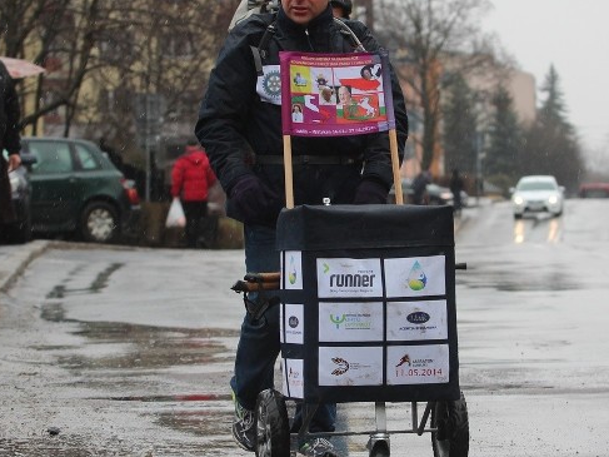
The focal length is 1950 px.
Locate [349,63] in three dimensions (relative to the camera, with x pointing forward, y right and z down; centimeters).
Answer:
(663, 15, -56)

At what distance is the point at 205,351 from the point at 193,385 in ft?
5.93

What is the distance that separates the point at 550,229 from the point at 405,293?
5074 cm

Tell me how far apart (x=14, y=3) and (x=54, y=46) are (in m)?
5.54

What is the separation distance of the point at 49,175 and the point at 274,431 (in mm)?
23538

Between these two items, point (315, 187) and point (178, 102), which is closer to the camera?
point (315, 187)

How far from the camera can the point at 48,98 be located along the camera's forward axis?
189 ft

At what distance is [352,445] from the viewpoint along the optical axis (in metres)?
7.44

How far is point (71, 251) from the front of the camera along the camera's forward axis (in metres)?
24.3

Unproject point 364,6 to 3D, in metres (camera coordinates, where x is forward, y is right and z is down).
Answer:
(66.79, 2.05, -7.58)

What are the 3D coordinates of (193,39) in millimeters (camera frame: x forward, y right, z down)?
(39464, -2244, -3810)

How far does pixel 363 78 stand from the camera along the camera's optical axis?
6.63 m

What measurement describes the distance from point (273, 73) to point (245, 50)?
125 mm

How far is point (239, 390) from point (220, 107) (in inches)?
39.9

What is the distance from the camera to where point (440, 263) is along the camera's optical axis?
6.30m

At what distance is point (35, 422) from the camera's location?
8.15 m

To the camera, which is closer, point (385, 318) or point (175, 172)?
point (385, 318)

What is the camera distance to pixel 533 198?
215 feet

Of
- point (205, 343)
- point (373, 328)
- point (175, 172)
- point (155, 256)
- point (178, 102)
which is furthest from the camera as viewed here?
point (178, 102)

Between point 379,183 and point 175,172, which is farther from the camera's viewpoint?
point 175,172

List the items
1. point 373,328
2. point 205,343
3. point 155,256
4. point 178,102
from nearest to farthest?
point 373,328, point 205,343, point 155,256, point 178,102

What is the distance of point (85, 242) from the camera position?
29752 millimetres

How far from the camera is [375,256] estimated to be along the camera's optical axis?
6.24 meters
